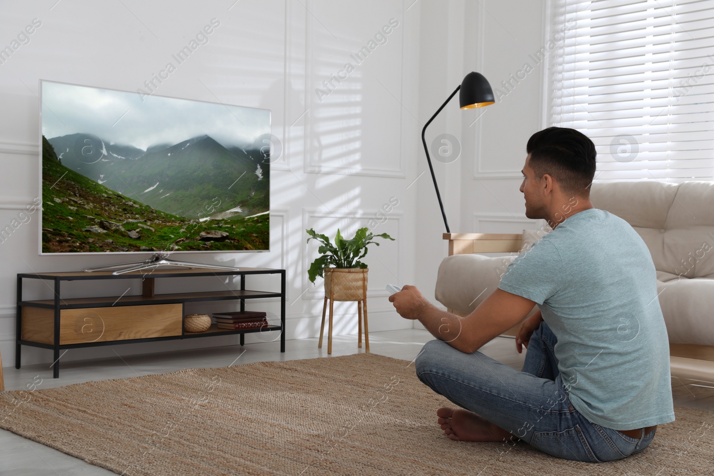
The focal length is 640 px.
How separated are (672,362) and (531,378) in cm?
102

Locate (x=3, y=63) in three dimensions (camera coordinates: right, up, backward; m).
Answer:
(-1.62, 0.80, -2.92)

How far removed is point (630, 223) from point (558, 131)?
1945 mm

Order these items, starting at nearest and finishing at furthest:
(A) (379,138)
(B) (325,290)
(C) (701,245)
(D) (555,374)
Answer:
(D) (555,374) < (C) (701,245) < (B) (325,290) < (A) (379,138)

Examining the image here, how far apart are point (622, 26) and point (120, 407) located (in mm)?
3553

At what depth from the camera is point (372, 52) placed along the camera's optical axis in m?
4.48

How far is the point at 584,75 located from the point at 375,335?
2156 millimetres

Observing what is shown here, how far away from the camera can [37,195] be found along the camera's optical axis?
304cm

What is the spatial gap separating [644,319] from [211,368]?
1.97 meters

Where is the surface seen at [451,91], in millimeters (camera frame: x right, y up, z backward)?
(683, 1058, -4598)

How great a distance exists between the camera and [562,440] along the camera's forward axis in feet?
5.11

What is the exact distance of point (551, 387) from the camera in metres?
1.55

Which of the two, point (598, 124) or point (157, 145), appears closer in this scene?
point (157, 145)

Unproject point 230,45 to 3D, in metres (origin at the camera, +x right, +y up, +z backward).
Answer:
(-0.74, 1.13, -3.73)

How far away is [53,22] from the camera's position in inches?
120

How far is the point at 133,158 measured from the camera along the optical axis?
10.2 feet

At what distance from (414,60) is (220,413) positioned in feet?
11.1

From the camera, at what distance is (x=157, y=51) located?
3398mm

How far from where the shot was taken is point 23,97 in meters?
2.98

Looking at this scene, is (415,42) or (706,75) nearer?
(706,75)

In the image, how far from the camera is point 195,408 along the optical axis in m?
2.14

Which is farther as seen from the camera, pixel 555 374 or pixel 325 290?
pixel 325 290

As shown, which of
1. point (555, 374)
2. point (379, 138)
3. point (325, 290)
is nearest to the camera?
point (555, 374)
